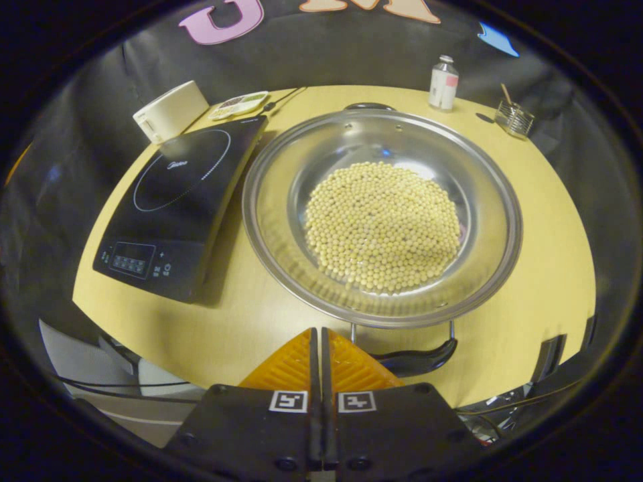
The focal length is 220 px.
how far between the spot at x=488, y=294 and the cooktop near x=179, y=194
34.1 cm
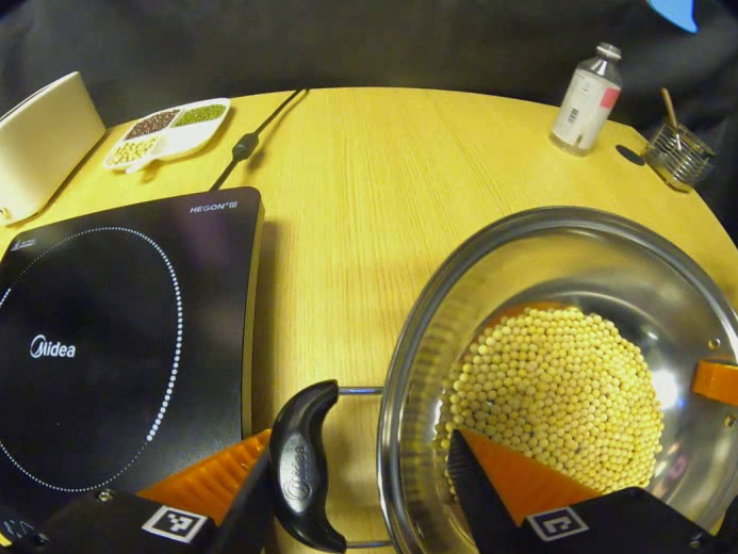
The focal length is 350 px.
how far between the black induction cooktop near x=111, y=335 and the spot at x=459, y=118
42.4 cm
